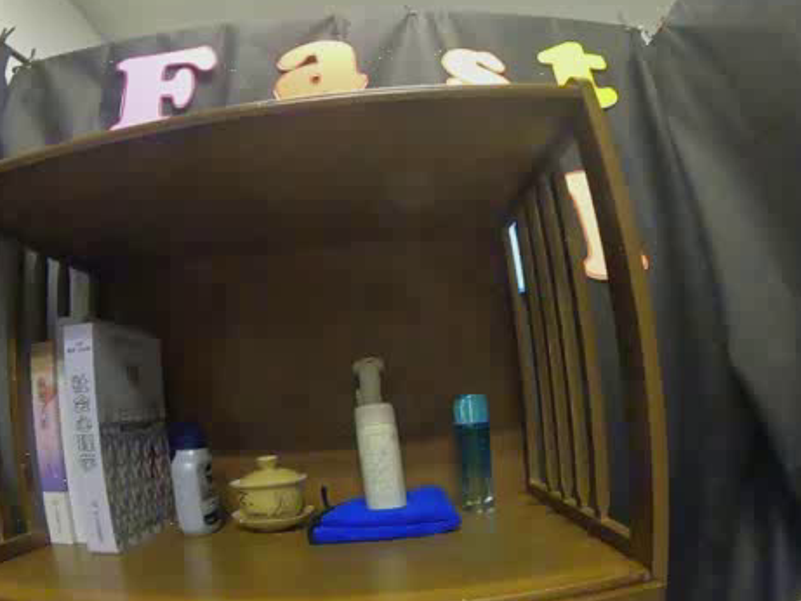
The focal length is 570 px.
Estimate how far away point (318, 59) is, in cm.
115.4
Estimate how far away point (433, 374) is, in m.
0.681
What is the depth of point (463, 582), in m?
0.366
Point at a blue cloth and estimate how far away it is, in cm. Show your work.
Pixel: (355, 523)
Edges: (315, 524), (453, 506)
Size in the image = √((453 − 315)² + (524 − 506)²) = 139 px
Real size ≈ 13.0 cm
Depth = focal length × real size ÷ size in the image = 570 × 13.0 ÷ 139 = 53.3 cm
